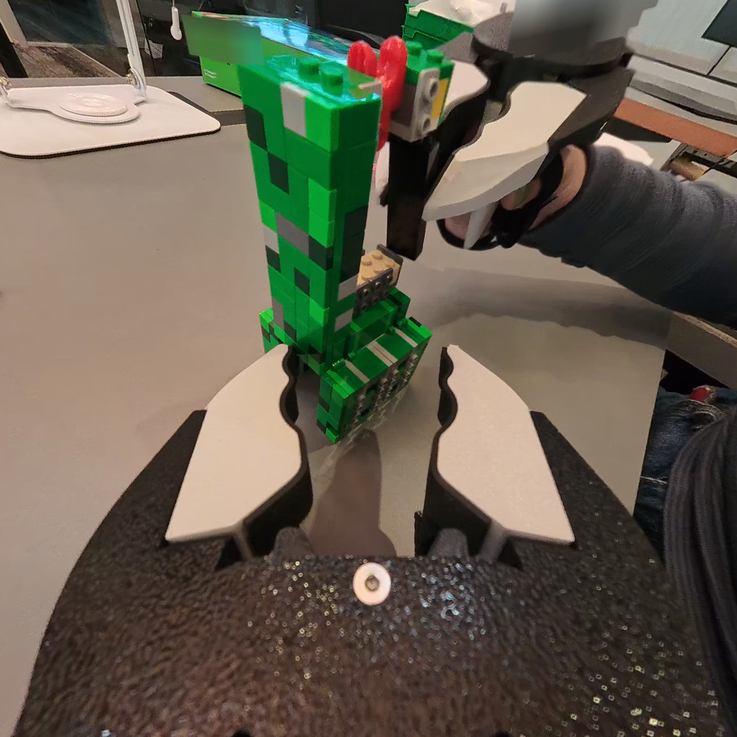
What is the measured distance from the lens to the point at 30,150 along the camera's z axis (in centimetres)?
28.3

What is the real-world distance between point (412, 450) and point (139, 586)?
142mm

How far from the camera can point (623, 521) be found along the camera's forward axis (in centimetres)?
6.3

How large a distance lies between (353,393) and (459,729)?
10.7 centimetres

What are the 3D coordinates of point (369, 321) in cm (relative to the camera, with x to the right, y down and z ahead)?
(0.1, -2.2, 14.3)

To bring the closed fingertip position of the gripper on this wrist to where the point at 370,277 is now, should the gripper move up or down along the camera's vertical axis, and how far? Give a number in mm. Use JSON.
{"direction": "up", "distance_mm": 30}

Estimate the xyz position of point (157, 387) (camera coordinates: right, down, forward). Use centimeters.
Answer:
(-11.8, 1.0, 17.3)

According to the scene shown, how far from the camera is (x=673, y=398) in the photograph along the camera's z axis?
28.4cm

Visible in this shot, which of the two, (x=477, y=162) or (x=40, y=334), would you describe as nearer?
(x=477, y=162)

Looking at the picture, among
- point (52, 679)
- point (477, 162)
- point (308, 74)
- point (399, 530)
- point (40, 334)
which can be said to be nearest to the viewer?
point (52, 679)

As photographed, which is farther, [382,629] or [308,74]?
[308,74]

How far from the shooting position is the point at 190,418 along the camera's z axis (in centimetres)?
8.7

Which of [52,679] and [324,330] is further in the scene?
[324,330]

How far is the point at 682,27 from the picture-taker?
8.206 feet

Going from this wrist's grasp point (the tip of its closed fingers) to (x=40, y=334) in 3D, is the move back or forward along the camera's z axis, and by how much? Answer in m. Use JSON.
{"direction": "forward", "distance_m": 0.036}

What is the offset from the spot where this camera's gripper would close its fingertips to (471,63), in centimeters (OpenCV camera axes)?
(5.0, -14.1, 0.8)

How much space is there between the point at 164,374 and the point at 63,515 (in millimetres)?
76

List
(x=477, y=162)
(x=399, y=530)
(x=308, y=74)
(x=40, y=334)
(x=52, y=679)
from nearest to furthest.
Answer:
(x=52, y=679) < (x=308, y=74) < (x=477, y=162) < (x=399, y=530) < (x=40, y=334)

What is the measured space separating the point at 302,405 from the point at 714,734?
0.169 metres

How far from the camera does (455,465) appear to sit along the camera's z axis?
0.243 ft

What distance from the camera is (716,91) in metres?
2.515

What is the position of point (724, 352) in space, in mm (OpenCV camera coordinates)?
(456, -20, 396)

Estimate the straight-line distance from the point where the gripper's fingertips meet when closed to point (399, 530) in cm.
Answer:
9.0

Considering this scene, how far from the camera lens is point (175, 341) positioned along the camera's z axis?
194 mm

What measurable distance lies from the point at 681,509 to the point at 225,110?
654mm

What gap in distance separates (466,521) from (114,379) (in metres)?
0.195

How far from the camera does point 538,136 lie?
0.122 m
